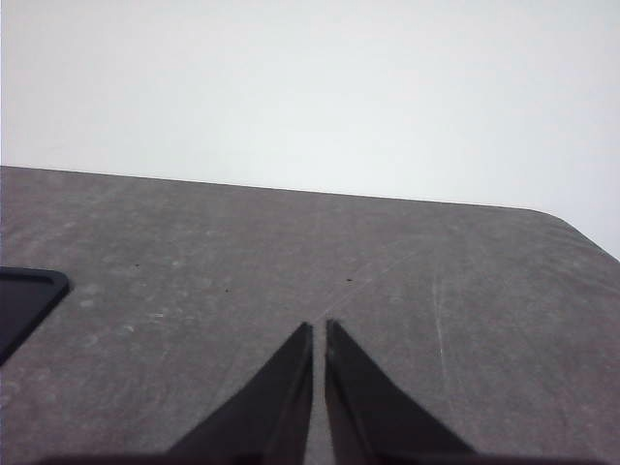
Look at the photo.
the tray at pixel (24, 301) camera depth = 38.2 cm
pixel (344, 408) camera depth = 8.6 cm
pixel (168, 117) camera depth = 68.9 cm
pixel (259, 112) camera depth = 68.8 cm
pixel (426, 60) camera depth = 65.7 cm
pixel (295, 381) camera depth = 8.9 cm
